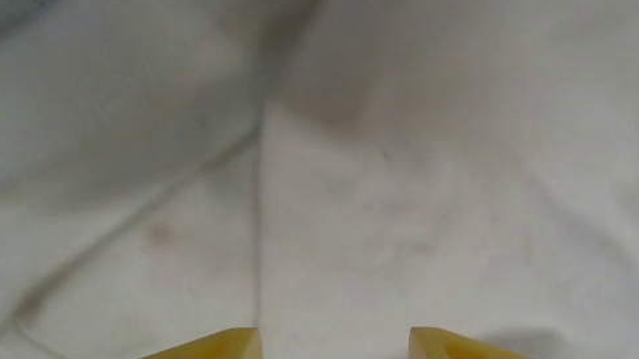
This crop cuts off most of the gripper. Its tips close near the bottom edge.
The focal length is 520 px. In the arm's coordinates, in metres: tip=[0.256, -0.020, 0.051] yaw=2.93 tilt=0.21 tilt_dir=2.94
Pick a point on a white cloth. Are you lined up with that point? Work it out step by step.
White cloth: pixel (488, 165)
Where the gripper would land: (299, 234)
Offset right in the image ≈ 0.049 m
Offset up in the image ≈ 0.015 m
Image right, in the arm's axes = (cos(yaw), sin(yaw)) = (cos(2.93), sin(2.93)) = (-0.978, 0.210)
Image up, in the arm's axes = (-sin(yaw), cos(yaw)) = (-0.210, -0.978)
Move = offset right × image right + offset up × image up = 0.049 × (-0.978, 0.210) + 0.015 × (-0.210, -0.978) = (-0.051, -0.004) m
Goal = tip + move = (0.256, -0.020) + (-0.051, -0.004) = (0.205, -0.024) m
Distance to move = √((-0.051)² + (-0.004)²) = 0.051 m
Lined up (within 0.02 m)? 0.051 ≥ 0.02, so no
